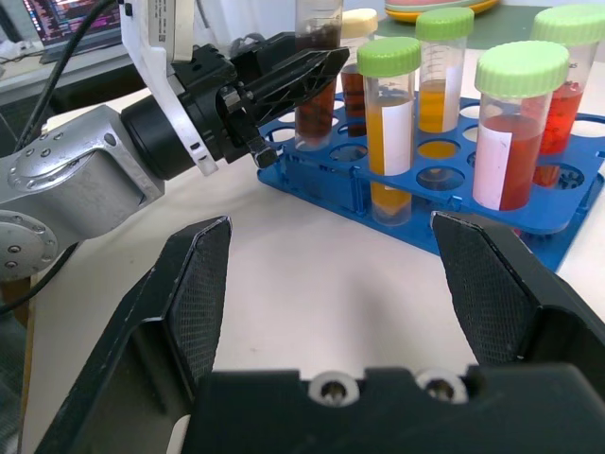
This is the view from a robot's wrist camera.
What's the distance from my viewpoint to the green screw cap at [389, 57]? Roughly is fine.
7 inches.

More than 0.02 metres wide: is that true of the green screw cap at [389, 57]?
Yes.

